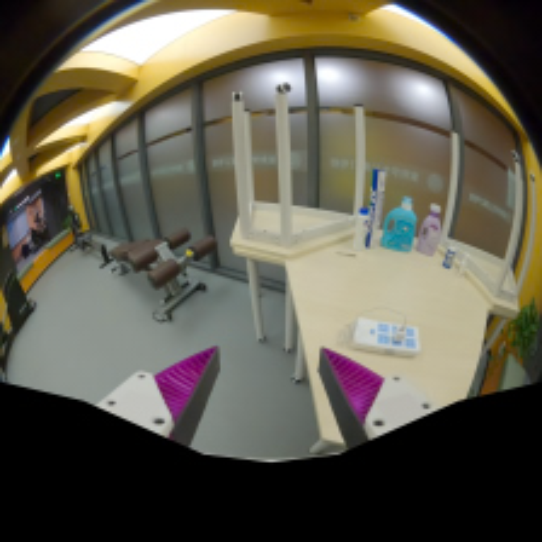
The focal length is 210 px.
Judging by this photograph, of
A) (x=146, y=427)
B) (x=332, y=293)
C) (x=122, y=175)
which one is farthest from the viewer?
(x=122, y=175)

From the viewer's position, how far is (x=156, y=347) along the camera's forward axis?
1340mm

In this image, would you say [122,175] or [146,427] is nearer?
[146,427]

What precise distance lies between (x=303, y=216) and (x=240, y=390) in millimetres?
1149

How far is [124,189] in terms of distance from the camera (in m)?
2.267

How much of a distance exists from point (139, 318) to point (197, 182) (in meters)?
1.302

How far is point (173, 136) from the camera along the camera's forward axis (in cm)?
154.9

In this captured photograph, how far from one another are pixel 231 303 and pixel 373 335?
1444 mm

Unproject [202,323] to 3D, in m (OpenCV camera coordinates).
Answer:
(-0.553, 0.421, 1.596)

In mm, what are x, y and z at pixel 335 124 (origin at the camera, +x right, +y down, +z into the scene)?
(407, -929, 1067)

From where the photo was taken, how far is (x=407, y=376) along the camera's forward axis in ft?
1.317

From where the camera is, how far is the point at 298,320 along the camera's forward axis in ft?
2.000

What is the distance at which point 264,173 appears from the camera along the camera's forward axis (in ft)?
4.783

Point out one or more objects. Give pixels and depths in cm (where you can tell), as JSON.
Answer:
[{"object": "screen", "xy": [30, 223]}, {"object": "window wall", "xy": [170, 151]}, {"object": "long pale wooden table", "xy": [388, 303], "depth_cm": 64.0}]

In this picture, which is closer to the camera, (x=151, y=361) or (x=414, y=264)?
(x=414, y=264)

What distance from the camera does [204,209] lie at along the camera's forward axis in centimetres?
179.5

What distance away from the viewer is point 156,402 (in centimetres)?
7.0

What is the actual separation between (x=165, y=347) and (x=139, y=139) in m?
2.142
